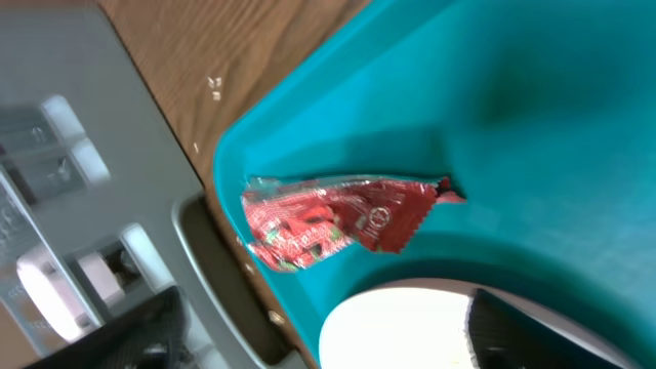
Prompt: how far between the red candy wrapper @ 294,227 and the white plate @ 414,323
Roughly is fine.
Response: approx. 0.08 m

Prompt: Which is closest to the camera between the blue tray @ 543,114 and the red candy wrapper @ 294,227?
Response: the blue tray

